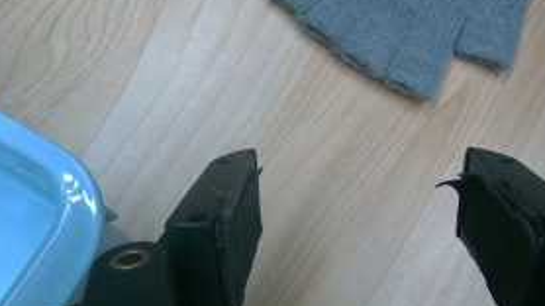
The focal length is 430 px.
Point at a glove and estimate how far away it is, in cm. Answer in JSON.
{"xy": [398, 8], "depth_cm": 20.6}
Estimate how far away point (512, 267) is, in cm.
8.5
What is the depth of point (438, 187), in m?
0.188
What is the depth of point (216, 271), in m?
0.079
